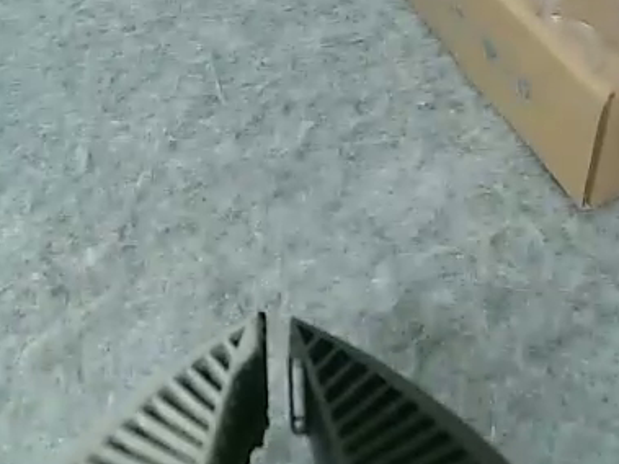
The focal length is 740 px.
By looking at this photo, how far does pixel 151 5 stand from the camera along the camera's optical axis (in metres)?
0.352

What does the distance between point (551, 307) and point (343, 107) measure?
11.6cm

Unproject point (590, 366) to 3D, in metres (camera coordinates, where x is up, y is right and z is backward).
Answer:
(-0.037, 0.078, -0.201)

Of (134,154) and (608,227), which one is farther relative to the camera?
(134,154)

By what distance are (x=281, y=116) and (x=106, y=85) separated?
0.084 m

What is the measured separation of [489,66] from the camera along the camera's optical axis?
0.875 ft

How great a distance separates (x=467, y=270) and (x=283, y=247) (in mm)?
62

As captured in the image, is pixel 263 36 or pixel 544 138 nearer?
pixel 544 138

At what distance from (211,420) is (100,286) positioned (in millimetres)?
161

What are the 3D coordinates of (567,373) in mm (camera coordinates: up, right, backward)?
(-39, 71, -202)

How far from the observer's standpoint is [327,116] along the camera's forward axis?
28.4cm

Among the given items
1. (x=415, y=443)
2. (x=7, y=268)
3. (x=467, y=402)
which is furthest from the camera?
(x=7, y=268)

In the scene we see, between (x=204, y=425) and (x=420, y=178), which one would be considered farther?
(x=420, y=178)

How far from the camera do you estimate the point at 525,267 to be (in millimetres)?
225

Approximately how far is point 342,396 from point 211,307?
136mm

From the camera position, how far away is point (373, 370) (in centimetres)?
11.6

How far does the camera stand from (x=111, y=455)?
9.9cm

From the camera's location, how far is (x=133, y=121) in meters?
0.303

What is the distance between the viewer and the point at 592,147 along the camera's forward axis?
0.216 m

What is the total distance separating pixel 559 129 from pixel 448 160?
0.041m

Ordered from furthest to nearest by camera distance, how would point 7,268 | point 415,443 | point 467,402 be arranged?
point 7,268, point 467,402, point 415,443

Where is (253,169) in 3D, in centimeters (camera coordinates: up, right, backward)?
(2.3, -2.1, -27.4)

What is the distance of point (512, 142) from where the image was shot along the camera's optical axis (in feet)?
0.842
